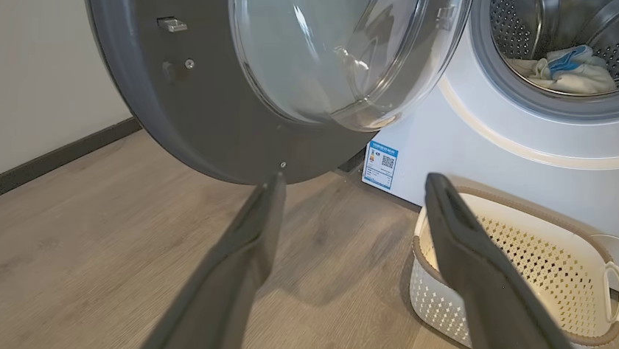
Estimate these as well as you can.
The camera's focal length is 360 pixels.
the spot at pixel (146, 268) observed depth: 29 inches
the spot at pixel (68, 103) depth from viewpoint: 36 inches
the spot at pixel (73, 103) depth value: 36 inches
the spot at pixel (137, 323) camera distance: 26 inches
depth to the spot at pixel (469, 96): 23 inches
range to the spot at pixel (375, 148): 31 inches
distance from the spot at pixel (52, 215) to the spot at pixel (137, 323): 15 inches
